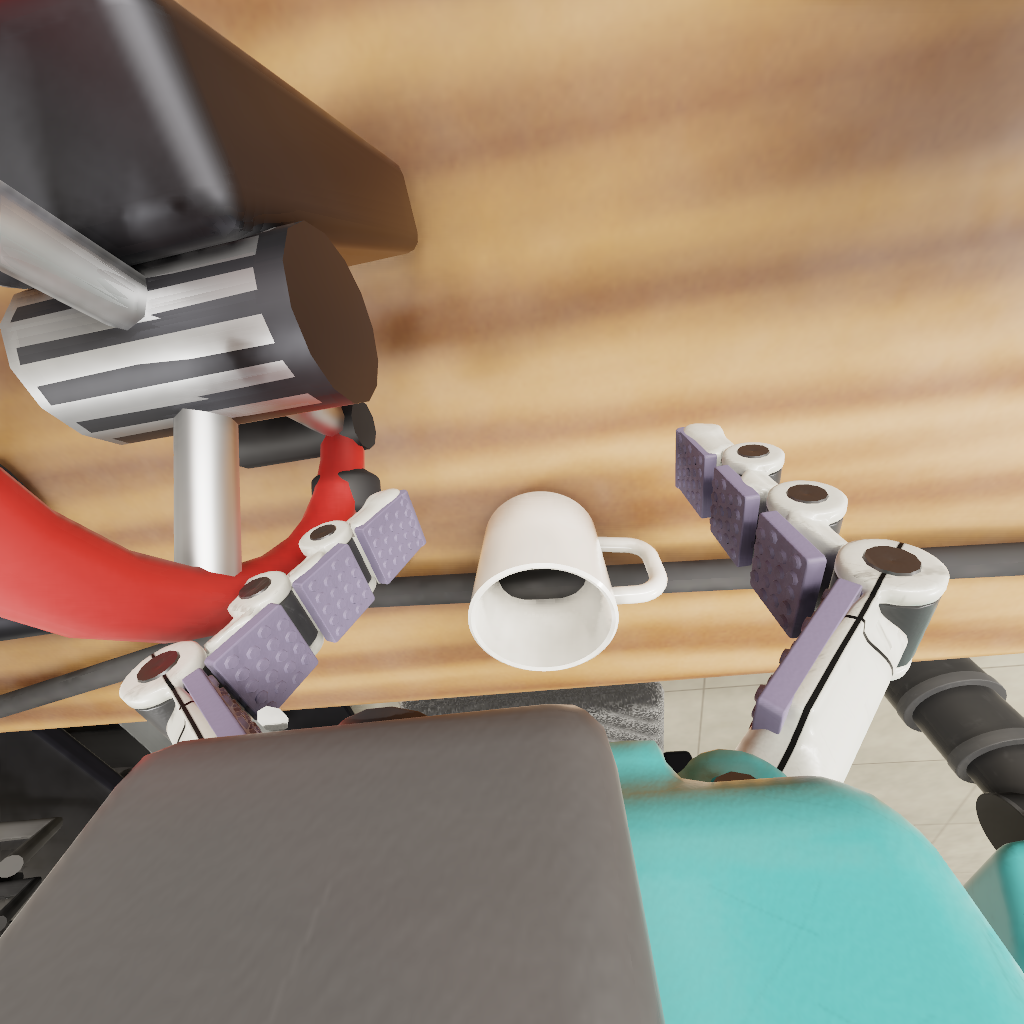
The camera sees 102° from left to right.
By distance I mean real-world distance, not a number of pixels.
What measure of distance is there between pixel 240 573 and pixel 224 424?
0.130ft

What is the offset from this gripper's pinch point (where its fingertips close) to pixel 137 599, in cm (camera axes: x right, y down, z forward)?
(-7.4, 2.6, -6.9)

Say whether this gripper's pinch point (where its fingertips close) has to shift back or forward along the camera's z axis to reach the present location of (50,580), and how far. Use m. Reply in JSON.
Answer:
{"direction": "back", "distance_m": 0.082}

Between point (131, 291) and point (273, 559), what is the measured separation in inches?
2.83

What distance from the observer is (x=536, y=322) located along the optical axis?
24.5cm

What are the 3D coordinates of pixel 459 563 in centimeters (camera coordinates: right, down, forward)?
(-4.4, 4.3, 34.1)

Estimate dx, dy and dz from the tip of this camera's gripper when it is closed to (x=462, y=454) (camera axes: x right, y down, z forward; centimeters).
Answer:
(-3.6, -3.1, 14.1)

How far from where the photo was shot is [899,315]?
235 millimetres

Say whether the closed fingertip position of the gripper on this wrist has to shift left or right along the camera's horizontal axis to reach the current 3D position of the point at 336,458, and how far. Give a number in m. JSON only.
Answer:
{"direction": "left", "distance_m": 0.073}

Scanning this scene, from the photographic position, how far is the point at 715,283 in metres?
0.23

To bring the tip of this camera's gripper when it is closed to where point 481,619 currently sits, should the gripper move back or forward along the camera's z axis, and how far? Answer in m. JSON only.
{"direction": "forward", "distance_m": 0.117}

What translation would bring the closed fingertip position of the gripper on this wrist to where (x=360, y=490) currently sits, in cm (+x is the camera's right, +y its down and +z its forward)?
(-6.3, 0.1, 1.9)

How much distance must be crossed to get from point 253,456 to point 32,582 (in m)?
0.13

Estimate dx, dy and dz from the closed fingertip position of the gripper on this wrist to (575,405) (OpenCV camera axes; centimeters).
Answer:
(4.0, -6.0, 12.0)

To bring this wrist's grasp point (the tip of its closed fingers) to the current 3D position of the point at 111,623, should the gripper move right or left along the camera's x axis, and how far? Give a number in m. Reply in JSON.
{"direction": "left", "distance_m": 0.077}

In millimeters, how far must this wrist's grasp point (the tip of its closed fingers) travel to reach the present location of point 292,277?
88

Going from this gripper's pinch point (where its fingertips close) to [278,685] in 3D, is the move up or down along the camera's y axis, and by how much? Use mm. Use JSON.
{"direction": "down", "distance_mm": 51}

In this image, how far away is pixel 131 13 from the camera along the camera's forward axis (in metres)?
0.07

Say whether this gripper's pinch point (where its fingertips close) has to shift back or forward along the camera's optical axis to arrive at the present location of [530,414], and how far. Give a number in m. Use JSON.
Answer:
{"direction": "forward", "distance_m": 0.124}

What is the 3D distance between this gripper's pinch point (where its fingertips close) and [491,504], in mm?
162
